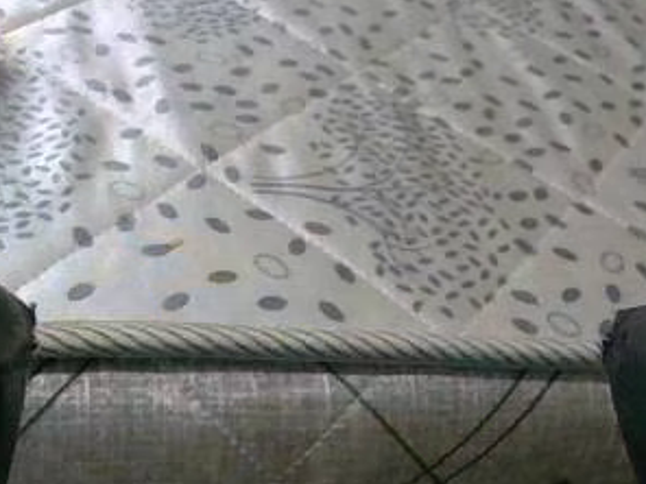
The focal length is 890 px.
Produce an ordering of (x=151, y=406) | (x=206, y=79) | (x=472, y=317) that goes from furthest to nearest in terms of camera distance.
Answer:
(x=206, y=79) → (x=472, y=317) → (x=151, y=406)

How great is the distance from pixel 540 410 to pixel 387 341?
53 millimetres

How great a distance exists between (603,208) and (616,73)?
0.105 metres

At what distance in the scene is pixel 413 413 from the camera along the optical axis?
25.9 cm

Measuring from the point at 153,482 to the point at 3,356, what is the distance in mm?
164

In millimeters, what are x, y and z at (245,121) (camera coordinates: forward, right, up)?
(318, -28, 43)

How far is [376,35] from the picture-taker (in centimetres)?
38.5

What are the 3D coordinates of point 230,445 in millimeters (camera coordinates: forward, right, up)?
(243, -26, -57)

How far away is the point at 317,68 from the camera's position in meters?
0.355

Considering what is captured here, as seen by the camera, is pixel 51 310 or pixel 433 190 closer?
pixel 51 310

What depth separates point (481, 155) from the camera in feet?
1.119

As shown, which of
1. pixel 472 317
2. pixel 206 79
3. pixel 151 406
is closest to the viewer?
pixel 151 406

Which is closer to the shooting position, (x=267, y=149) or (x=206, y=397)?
(x=206, y=397)

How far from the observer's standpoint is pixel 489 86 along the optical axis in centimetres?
37.9

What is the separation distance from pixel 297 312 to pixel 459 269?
62 millimetres

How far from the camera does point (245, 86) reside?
0.334 meters

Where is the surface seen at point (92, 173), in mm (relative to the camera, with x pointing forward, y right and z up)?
(279, -73, 22)

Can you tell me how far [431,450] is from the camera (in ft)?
0.864

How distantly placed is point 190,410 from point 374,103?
158 millimetres

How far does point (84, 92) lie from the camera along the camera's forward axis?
1.007ft

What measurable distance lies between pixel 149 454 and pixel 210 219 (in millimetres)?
78

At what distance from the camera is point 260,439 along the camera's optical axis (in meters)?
0.245

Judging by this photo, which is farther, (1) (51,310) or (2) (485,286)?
(2) (485,286)
